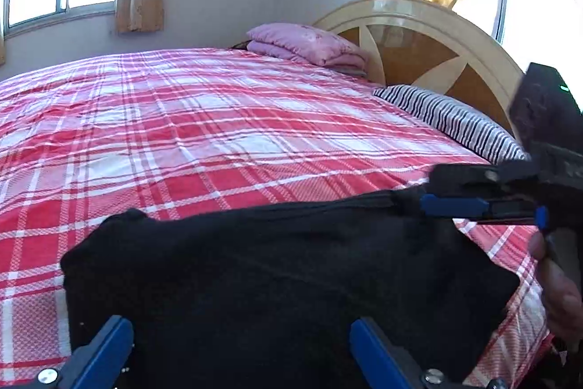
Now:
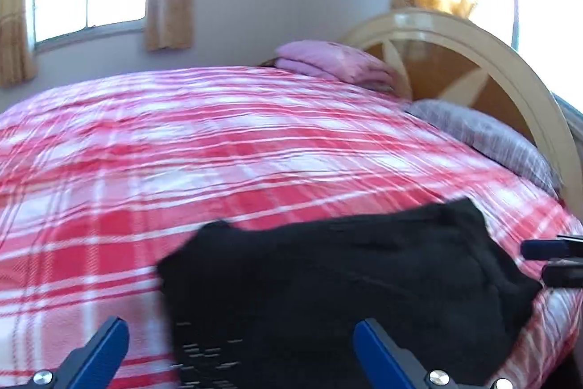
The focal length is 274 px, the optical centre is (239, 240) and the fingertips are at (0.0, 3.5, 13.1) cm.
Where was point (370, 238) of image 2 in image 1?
[310, 226]
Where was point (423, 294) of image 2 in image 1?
[372, 290]
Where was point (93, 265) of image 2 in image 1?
[17, 260]
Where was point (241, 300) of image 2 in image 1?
[145, 299]
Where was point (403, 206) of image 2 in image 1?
[357, 191]
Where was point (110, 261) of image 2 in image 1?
[33, 256]
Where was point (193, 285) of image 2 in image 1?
[98, 281]
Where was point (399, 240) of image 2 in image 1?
[346, 228]
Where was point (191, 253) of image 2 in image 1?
[92, 248]
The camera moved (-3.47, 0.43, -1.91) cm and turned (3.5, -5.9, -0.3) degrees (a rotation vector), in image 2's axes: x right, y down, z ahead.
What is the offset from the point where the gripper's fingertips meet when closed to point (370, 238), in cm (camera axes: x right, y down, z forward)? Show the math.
In image 1: (310, 226)
Lens distortion: too large to triangulate
Depth by eye: about 17.0 cm
Right of the camera: about 8.9 cm
Down from the camera: about -0.2 cm
From the fingertips = (right, down, depth) - fingertips = (8.9, -0.2, 17.0) - (0.0, 3.5, 13.1) = (8.9, -3.7, 3.9) cm
Between the fingers? no
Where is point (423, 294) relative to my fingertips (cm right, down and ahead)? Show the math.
In image 1: (372, 290)
Lens distortion: too large to triangulate
Depth by eye: about 13.9 cm
Right of the camera: about 11.4 cm
Down from the camera: about 3.3 cm
From the fingertips = (right, down, depth) - fingertips = (11.4, 3.3, 13.9) - (0.0, 3.5, 13.1) = (11.4, -0.2, 0.8) cm
Between the fingers? no
